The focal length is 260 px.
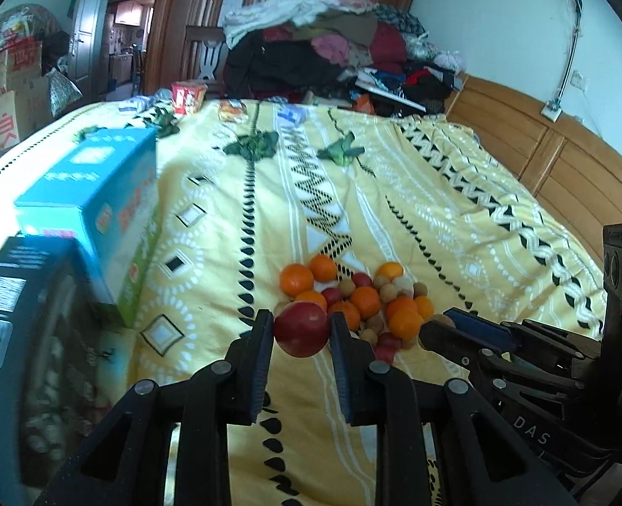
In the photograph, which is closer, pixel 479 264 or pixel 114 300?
pixel 114 300

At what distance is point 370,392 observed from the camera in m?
0.071

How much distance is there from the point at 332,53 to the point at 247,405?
1.528m

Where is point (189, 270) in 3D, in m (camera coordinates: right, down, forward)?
(-0.142, 0.020, 0.283)

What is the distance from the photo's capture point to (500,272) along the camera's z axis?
17.14 inches

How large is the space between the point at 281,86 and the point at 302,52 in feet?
0.759

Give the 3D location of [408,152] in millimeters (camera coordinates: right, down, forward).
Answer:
(364, -372, 876)

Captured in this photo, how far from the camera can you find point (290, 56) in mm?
1108

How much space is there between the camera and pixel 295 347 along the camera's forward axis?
0.112 m

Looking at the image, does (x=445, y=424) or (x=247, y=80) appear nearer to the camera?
(x=445, y=424)

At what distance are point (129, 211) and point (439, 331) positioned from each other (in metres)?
0.271

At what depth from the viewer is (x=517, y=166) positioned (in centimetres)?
81.2

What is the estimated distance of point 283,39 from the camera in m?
1.056

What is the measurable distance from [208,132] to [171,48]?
1.434 meters

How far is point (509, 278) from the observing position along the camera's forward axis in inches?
16.64

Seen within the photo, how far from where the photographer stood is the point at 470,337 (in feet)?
0.418

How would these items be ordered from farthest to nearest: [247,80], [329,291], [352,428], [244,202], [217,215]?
1. [247,80]
2. [244,202]
3. [217,215]
4. [329,291]
5. [352,428]

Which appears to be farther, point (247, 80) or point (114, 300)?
point (247, 80)

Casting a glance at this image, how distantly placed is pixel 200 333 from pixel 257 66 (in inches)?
55.45

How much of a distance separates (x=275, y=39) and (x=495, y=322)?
152.4 cm

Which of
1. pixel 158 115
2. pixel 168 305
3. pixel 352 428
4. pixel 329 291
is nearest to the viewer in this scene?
pixel 352 428

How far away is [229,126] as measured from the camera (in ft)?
2.346

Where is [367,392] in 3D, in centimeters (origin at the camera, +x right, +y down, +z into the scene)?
(1.8, 4.3, 7.1)
